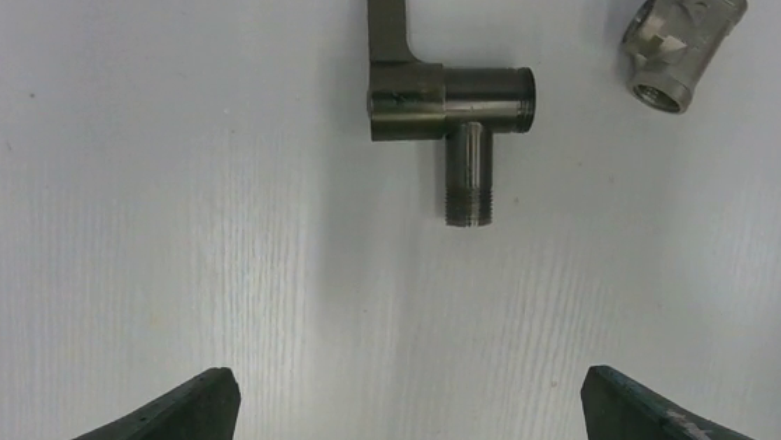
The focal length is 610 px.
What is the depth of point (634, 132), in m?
0.260
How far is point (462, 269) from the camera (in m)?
0.268
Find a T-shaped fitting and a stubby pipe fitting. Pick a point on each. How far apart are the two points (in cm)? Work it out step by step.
T-shaped fitting: at (430, 102), depth ≈ 23.1 cm
Stubby pipe fitting: at (680, 25), depth ≈ 23.1 cm
Offset across the image ≈ 10.1 cm
Depth offset = 23.1 − 23.1 = 0.0 cm
Straight-line distance = √(offset across the image² + depth offset²) = √(10.1² + 0.0²) = 10.1 cm
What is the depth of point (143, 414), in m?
0.110
